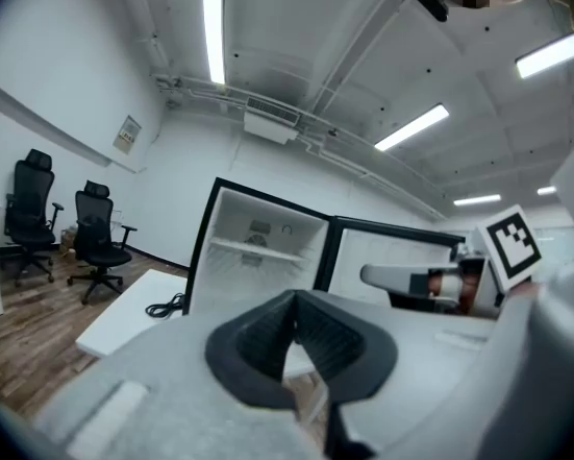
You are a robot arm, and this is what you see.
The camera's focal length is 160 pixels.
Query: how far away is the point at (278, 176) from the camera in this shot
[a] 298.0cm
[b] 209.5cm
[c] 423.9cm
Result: a
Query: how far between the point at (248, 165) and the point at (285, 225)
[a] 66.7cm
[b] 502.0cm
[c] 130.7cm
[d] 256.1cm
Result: d
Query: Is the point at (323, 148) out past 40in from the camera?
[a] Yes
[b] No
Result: a
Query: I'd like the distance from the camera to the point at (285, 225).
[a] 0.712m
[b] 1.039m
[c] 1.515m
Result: a
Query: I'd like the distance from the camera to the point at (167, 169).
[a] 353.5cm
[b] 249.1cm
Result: b
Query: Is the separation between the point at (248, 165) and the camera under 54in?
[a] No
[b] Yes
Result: a
